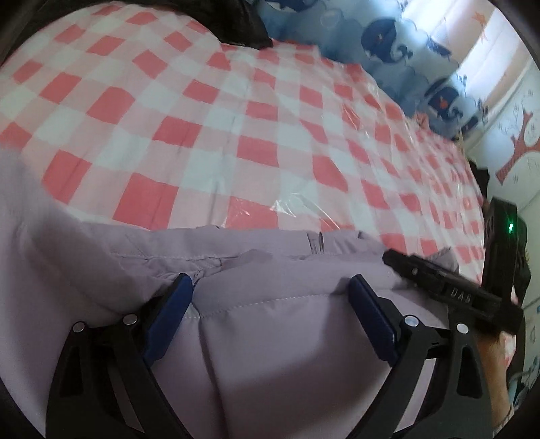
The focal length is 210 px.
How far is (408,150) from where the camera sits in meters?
0.462

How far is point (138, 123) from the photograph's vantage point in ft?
0.628

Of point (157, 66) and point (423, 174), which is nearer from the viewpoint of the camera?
point (157, 66)

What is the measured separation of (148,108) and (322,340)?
0.979 ft

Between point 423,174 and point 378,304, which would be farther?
point 423,174

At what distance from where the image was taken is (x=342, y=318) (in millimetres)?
112

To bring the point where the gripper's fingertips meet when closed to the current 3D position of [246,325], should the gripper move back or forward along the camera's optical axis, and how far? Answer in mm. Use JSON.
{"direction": "back", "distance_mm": 23}

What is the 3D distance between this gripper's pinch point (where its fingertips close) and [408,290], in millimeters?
117

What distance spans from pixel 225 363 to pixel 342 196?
9.57 inches

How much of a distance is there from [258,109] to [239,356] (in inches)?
13.07

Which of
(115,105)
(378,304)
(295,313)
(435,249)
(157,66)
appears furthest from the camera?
(435,249)

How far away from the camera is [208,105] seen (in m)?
0.266

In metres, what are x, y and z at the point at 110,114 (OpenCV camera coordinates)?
(-0.187, -0.125, 0.172)

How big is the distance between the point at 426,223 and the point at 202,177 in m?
0.402

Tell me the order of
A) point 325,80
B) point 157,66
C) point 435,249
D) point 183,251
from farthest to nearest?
point 325,80, point 435,249, point 157,66, point 183,251

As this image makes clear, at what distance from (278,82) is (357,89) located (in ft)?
0.892

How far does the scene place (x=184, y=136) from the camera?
0.694ft

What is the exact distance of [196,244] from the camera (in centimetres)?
14.6

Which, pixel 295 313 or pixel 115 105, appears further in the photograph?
pixel 115 105

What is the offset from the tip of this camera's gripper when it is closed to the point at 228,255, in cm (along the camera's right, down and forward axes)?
(-2.8, -0.9, 1.9)

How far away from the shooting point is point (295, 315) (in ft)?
0.369

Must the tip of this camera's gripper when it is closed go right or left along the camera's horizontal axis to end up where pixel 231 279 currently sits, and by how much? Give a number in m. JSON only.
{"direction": "left", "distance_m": 0.022}

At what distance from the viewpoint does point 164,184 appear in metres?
0.174

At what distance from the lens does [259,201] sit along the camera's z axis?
0.210m

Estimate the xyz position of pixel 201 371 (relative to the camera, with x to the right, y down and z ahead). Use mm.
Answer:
(-37, 84, 90)

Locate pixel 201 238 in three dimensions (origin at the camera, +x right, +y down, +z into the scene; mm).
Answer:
(-49, 14, 150)

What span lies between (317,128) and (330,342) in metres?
0.346
